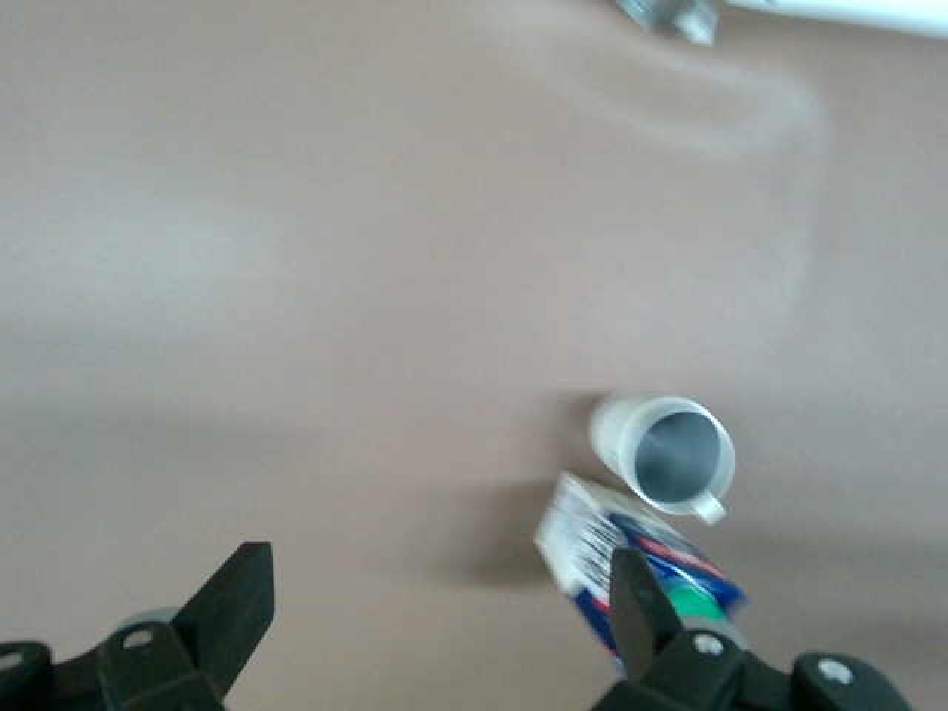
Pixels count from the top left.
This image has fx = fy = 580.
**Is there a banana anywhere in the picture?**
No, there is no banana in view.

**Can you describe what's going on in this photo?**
A white mug and a colourful printed box sit close together on a plain beige surface, towards the lower right. Two black gripper fingers reach in from the bottom, the right one overlapping the box. At the top right edge, a clear or shiny object and something white are partly visible.

**Relative to the hand, does the carton at pixel (588, 542) fall on the left or right?**
From what I can see, right.

**How far forward is the carton at pixel (588, 542), measured from the fingertips along where the gripper points?**
9.2 inches forward.

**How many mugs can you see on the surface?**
Just one.

